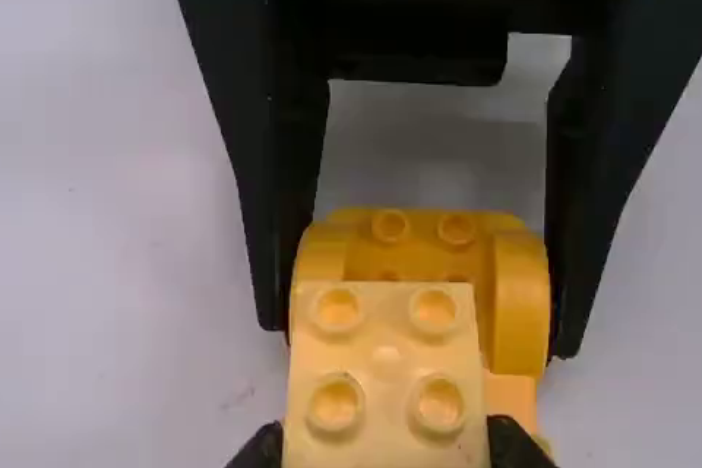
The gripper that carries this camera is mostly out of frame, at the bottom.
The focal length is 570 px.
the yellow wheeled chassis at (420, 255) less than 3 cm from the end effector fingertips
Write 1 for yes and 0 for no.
0
